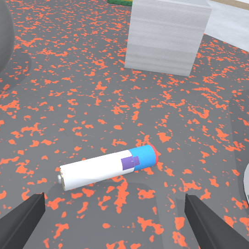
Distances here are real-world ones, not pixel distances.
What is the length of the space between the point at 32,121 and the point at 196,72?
139 millimetres

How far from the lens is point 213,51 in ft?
0.77

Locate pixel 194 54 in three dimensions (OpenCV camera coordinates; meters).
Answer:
(0.053, -0.053, 0.171)

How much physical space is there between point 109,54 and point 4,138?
0.392ft

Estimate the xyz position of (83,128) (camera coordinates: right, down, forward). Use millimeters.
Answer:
(-23, 2, 125)

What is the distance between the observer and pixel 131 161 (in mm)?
100

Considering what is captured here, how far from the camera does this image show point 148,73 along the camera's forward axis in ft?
0.59

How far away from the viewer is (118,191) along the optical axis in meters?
0.10

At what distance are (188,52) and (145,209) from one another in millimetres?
125

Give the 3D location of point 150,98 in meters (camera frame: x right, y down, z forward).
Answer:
(0.018, -0.018, 0.156)

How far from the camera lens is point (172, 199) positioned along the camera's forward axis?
0.324ft

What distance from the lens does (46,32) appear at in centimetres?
21.9

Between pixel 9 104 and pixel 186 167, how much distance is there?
10.7 cm

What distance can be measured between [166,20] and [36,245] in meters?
0.15

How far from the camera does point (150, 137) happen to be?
126mm

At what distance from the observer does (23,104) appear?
0.443 feet

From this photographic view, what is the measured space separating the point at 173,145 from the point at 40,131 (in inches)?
2.83

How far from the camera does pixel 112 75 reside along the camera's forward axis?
172 millimetres
